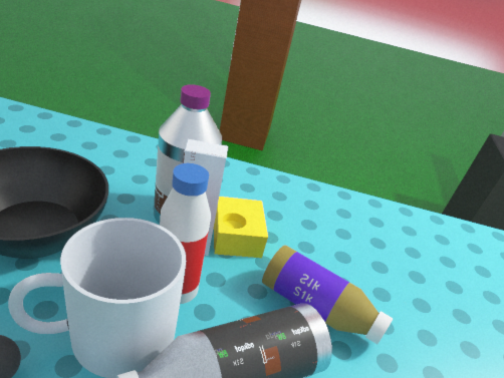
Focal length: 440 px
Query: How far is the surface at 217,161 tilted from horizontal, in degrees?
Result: Roughly 89 deg
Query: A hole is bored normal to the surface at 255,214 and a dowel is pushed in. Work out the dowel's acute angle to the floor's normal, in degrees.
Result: Roughly 0 deg
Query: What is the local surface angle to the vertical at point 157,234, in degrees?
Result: Roughly 1 deg
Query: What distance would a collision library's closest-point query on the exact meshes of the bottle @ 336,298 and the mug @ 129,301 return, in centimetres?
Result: Roughly 10 centimeters
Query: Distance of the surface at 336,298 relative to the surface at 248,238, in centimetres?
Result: Roughly 12 centimeters
